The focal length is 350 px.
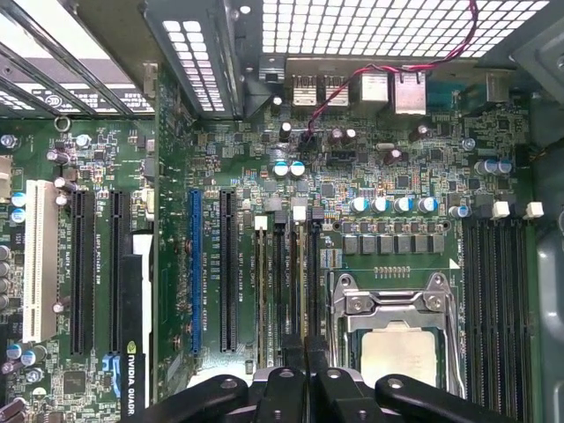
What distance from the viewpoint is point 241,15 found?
13.8cm

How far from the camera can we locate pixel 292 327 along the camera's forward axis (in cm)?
19.9

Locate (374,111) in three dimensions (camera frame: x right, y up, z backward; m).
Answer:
(0.053, 0.059, -0.197)

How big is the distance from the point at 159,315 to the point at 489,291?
0.605ft

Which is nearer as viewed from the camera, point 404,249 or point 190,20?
point 190,20

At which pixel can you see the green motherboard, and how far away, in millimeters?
[246,159], 205 millimeters

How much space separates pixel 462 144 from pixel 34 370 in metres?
0.280

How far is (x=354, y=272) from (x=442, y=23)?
0.131m

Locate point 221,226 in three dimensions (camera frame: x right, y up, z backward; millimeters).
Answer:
(-34, -5, -200)

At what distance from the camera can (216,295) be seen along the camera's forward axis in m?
0.200

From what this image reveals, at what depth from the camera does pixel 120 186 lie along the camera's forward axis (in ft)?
0.659

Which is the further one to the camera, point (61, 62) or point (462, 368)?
point (462, 368)

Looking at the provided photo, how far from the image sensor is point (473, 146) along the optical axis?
8.26 inches

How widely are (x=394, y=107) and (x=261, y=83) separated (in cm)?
7.3

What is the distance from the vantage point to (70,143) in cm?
20.0

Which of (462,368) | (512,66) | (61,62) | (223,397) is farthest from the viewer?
(462,368)

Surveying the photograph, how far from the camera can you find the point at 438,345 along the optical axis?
0.202m

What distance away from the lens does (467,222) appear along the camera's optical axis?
0.682ft
